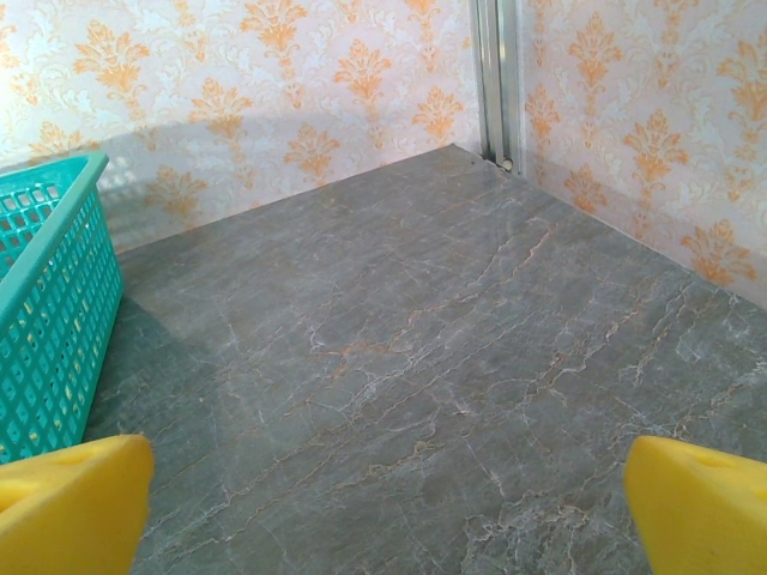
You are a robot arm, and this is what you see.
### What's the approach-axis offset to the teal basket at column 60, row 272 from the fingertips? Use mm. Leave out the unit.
157

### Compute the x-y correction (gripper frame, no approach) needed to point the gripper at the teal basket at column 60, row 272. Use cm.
left 17.6, down 3.1

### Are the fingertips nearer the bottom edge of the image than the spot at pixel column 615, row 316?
yes

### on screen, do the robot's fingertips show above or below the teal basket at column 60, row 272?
below

